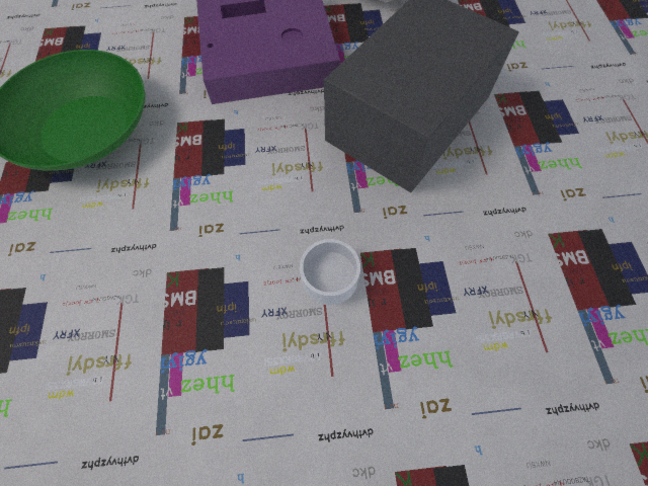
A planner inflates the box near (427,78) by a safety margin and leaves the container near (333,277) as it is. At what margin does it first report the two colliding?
8 centimetres
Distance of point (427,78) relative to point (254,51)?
17 centimetres
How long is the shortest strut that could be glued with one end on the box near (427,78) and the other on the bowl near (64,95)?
16 centimetres
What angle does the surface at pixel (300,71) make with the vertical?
1 degree
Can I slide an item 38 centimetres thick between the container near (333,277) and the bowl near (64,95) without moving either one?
no
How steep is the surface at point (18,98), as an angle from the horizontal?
51 degrees
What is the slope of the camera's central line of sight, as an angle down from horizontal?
64 degrees
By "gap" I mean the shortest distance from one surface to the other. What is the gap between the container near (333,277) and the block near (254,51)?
18 centimetres
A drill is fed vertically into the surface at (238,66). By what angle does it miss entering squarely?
0 degrees
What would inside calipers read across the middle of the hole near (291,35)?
2 centimetres
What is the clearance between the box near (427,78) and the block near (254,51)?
3 centimetres
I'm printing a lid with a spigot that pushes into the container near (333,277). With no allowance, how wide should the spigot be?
4 centimetres
